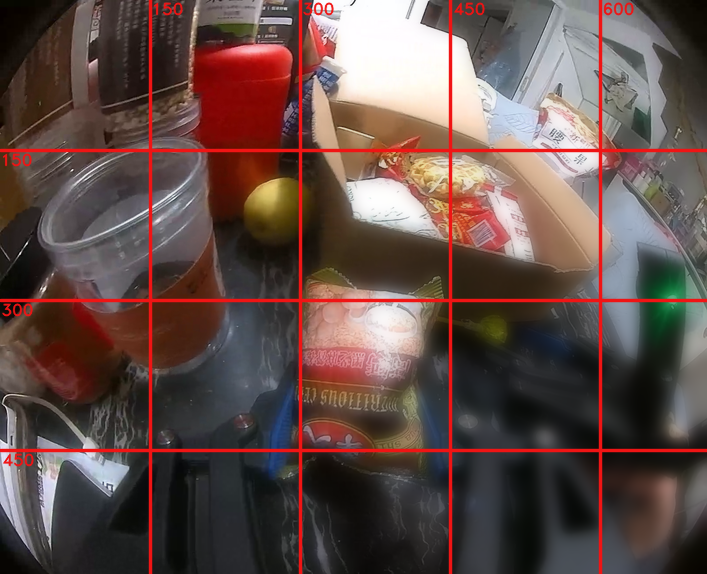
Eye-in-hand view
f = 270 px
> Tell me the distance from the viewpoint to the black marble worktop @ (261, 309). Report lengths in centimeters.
17.9 centimeters
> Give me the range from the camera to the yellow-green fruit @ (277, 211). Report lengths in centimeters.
18.0 centimeters
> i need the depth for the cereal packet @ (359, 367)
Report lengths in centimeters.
9.1 centimeters
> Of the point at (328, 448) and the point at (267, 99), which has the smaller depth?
The point at (328, 448)
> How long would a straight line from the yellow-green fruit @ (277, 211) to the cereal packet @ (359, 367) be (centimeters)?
13.5 centimeters
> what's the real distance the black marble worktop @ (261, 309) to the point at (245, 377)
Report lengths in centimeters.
5.0 centimeters
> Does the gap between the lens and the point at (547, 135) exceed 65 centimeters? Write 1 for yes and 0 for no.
0
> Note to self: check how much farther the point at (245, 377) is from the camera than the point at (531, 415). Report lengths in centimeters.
4.7 centimeters
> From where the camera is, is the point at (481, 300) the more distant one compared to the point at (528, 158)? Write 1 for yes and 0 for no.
0
